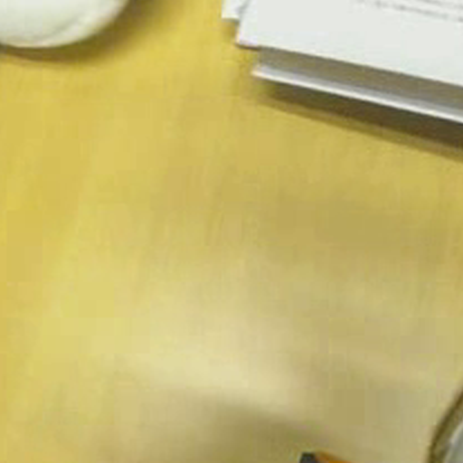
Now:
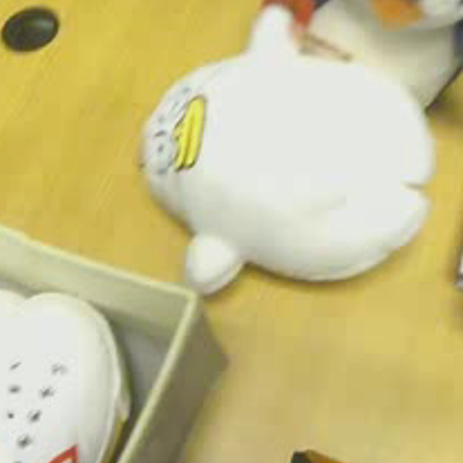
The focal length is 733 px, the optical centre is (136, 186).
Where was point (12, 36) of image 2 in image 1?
out of view
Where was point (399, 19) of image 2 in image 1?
out of view
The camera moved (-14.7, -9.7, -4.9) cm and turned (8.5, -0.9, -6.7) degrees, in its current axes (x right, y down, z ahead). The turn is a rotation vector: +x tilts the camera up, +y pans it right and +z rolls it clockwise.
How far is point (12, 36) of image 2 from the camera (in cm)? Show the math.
Match in image 1: out of view, so can't triangulate
Depth by eye ≈ 67.2 cm
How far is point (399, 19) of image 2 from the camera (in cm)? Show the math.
Match in image 1: out of view, so can't triangulate
Depth by eye ≈ 39.3 cm
